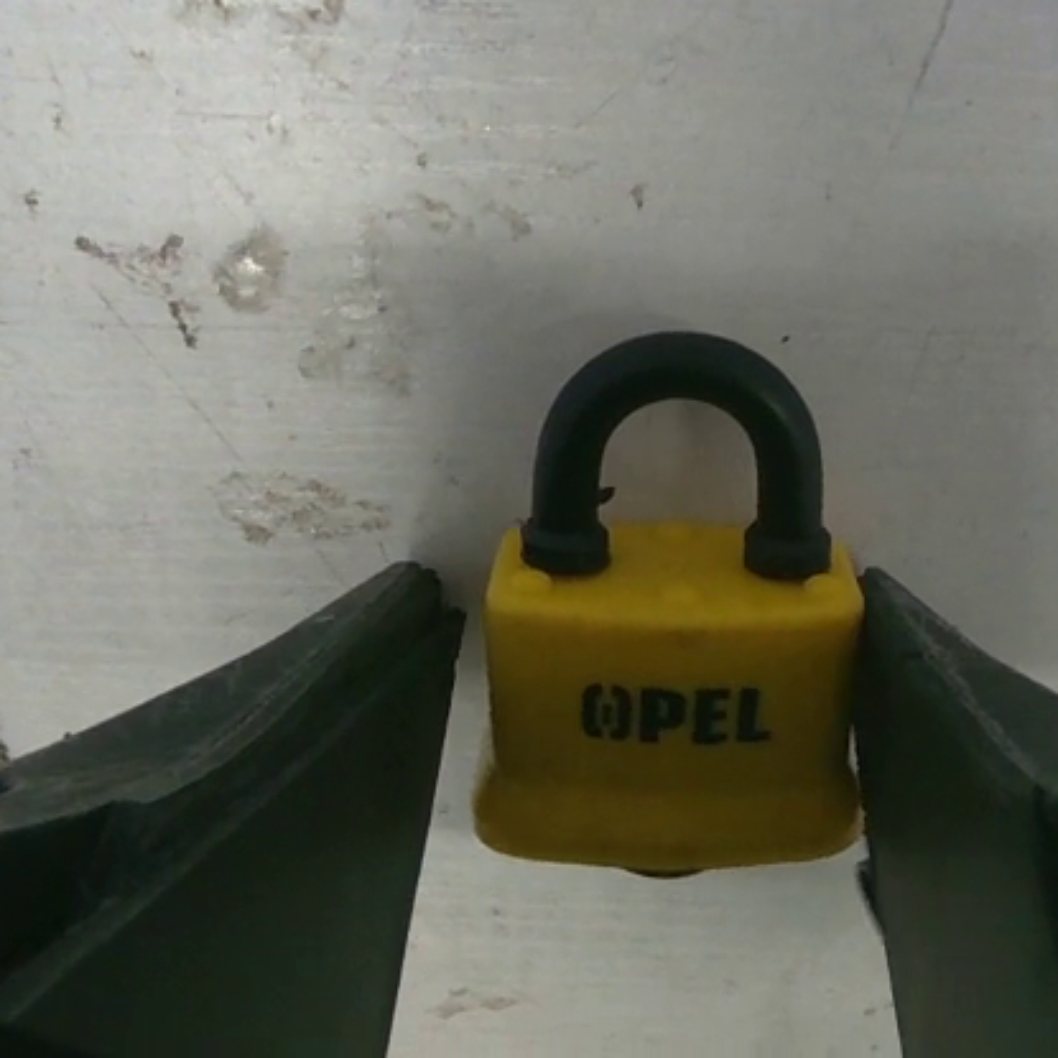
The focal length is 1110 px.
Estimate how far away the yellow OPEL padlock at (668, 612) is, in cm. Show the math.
Actual size ≈ 6.2 cm
Edge pixels: (665, 870), (672, 333)
Size in pixels = √((672 − 665)² + (870 − 333)²) = 537 px
Depth = focal length × actual size ÷ size in pixels = 1110 × 6.2 ÷ 537 = 12.8 cm
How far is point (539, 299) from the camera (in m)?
0.132
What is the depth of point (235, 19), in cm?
11.7
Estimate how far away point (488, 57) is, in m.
0.119
